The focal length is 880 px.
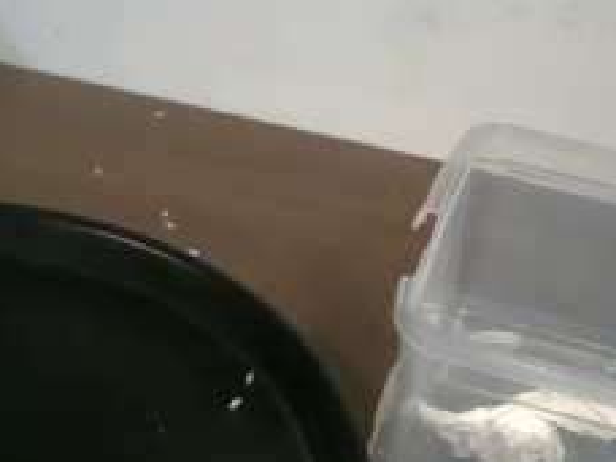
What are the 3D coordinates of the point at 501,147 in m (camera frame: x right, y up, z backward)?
(0.085, 0.036, -0.379)

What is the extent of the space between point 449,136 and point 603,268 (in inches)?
9.17

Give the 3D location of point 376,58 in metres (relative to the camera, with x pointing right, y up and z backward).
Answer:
(0.048, 0.118, -0.600)

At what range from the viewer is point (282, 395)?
354mm

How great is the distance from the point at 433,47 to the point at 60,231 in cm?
28.1

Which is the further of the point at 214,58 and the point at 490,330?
the point at 214,58

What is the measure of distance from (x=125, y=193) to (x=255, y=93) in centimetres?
15.5

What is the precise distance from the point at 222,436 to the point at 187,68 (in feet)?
1.184

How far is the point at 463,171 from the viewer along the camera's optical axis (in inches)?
13.85

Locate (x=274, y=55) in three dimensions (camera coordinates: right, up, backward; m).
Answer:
(-0.022, 0.122, -0.619)

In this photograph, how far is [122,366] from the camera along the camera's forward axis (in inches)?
14.74

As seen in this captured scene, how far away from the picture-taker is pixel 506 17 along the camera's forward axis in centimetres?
56.4

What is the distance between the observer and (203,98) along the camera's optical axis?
0.649 m

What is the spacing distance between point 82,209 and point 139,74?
18.7cm

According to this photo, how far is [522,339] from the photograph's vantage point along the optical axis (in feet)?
1.383

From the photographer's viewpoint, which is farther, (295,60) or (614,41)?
(295,60)

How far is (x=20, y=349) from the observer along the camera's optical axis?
377 millimetres

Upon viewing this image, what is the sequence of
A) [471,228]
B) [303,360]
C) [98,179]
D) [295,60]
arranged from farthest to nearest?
1. [295,60]
2. [98,179]
3. [471,228]
4. [303,360]

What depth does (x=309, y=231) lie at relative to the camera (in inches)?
19.97

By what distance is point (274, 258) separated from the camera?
1.569 feet

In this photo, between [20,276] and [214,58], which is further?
[214,58]

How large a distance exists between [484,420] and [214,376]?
0.149m

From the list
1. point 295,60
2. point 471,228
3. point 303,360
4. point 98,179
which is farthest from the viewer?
point 295,60
